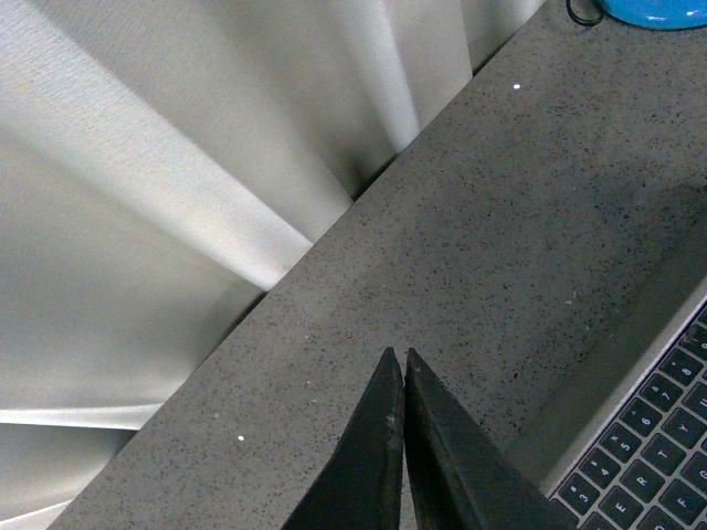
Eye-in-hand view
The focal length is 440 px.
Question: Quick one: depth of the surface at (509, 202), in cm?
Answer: 34.1

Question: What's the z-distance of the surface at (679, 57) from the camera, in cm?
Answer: 33.9

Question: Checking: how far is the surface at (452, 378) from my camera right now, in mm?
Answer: 307

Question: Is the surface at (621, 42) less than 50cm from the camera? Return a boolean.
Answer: true

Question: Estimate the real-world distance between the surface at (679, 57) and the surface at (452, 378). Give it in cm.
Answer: 30.4

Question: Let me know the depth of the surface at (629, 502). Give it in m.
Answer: 0.241

